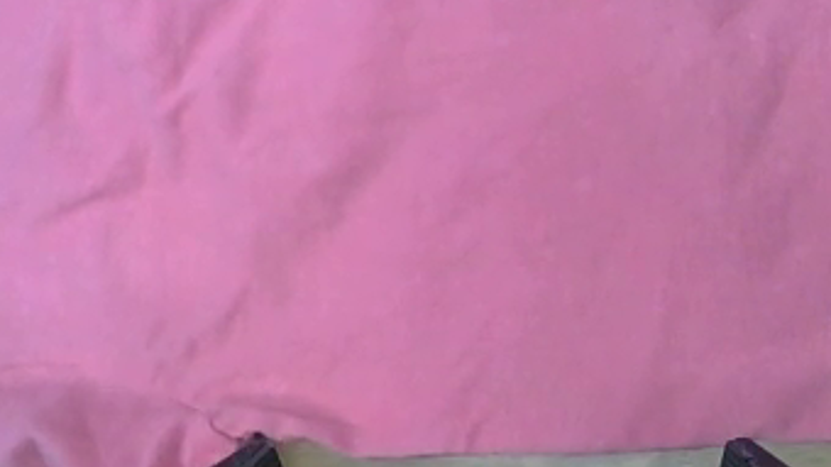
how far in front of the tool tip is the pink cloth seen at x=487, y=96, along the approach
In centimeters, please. 17.4
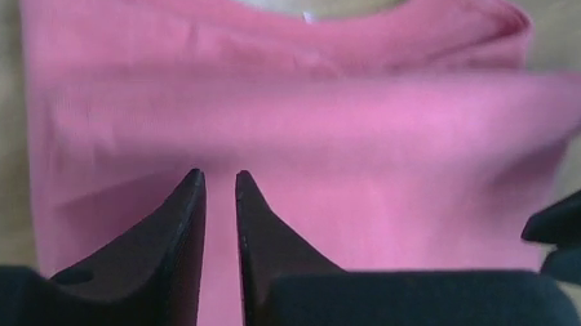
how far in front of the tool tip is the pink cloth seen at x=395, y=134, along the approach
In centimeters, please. 5.8
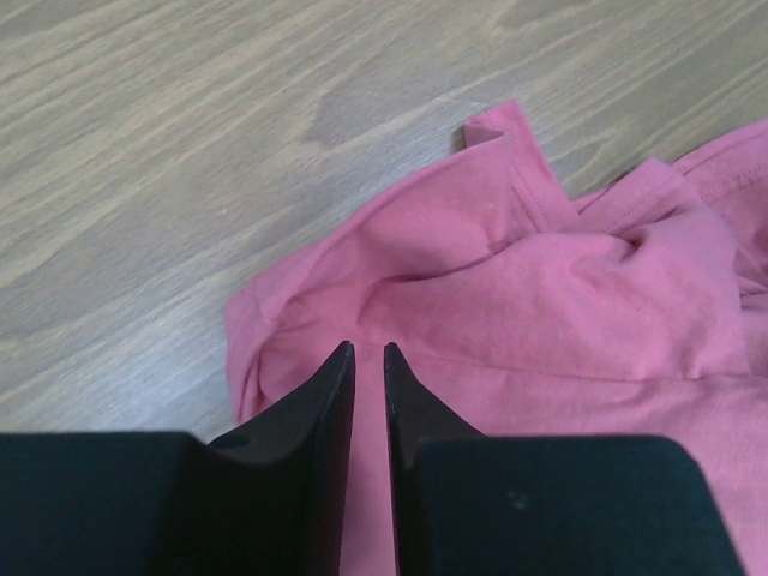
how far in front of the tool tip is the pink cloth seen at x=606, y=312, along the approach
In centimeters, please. 2.5
